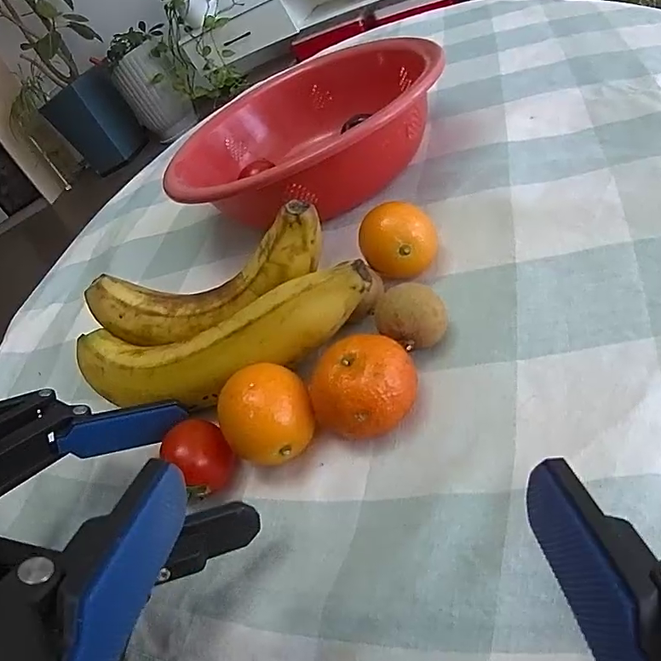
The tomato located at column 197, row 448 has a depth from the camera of 19.5cm.
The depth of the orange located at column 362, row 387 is 17.8cm.
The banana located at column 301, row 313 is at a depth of 20.3cm.
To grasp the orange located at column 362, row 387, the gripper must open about 3.8cm.
